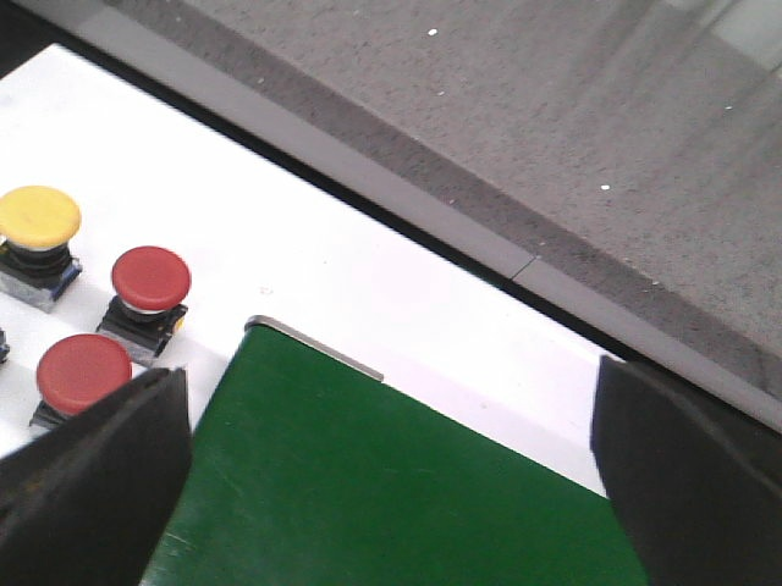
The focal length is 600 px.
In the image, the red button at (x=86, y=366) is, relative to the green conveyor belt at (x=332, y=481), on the left.
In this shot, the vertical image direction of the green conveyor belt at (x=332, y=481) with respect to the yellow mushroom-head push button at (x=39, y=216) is down.
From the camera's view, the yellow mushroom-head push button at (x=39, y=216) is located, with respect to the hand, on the left.
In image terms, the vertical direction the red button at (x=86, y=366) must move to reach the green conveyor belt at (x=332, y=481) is down.
